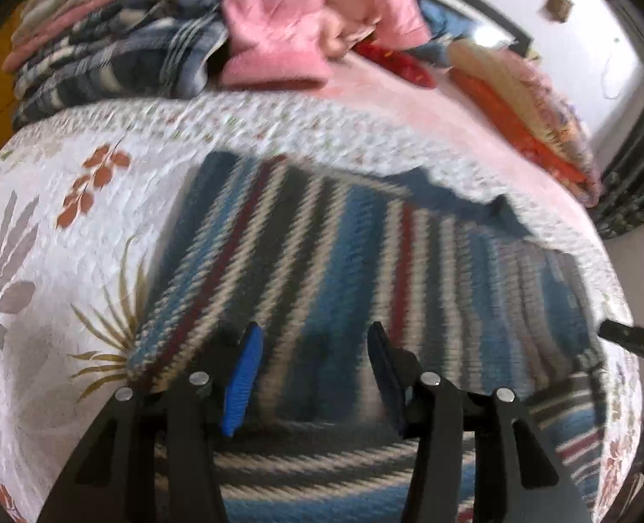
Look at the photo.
How much distance separates the camera from pixel (378, 485) (millimetres)? 95 mm
How much is the distance from pixel (378, 485) to pixel (162, 306) (millimetres)? 144 mm
Would you say pixel (101, 368) is behind pixel (476, 316), depth-wise, from the camera's view? Yes or no? no
